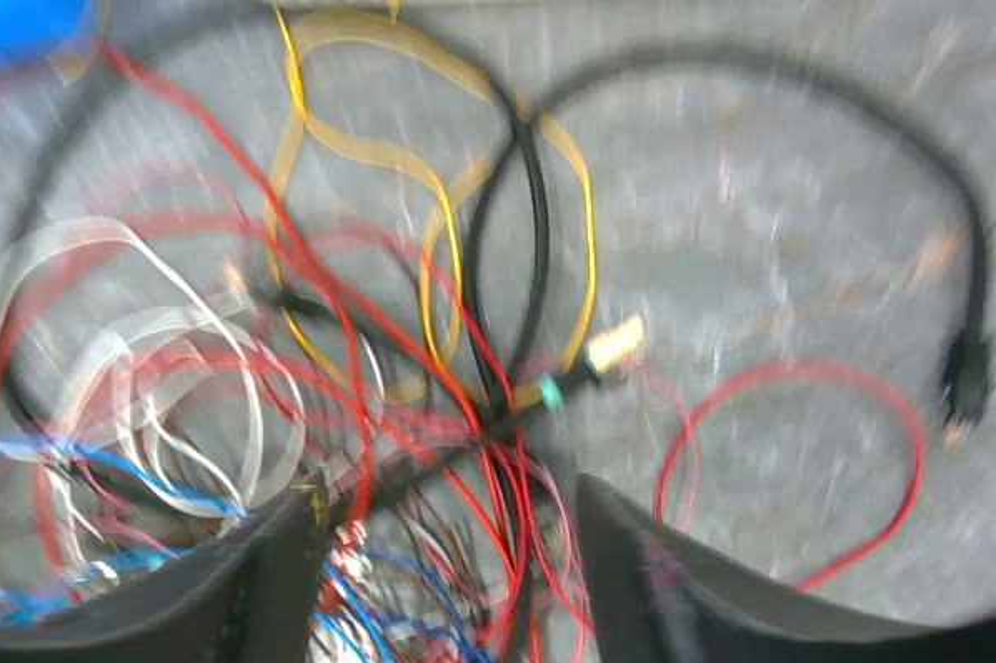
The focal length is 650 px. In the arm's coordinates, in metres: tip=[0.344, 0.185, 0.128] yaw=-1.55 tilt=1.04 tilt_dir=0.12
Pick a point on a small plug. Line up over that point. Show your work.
Small plug: pixel (965, 382)
Where the gripper would land: (498, 500)
Gap right in the picture ~ 0.173 m
Gap up in the picture ~ 0.041 m
Picture right, in the arm's axes = (cos(yaw), sin(yaw)) = (cos(-1.55), sin(-1.55)) = (0.021, -1.000)
Picture up, in the arm's axes = (-sin(yaw), cos(yaw)) = (1.000, 0.021)
Move = gap right * picture right + gap up * picture up = 0.173 * (0.021, -1.000) + 0.041 * (1.000, 0.021) = (0.045, -0.172) m
Target = tip + move = (0.344, 0.185) + (0.045, -0.172) = (0.389, 0.013) m
Length of the move = sqrt(0.045**2 + (-0.172)**2) = 0.178 m
Lined up before moving (within 0.02 m)? 0.178 >= 0.02, so no
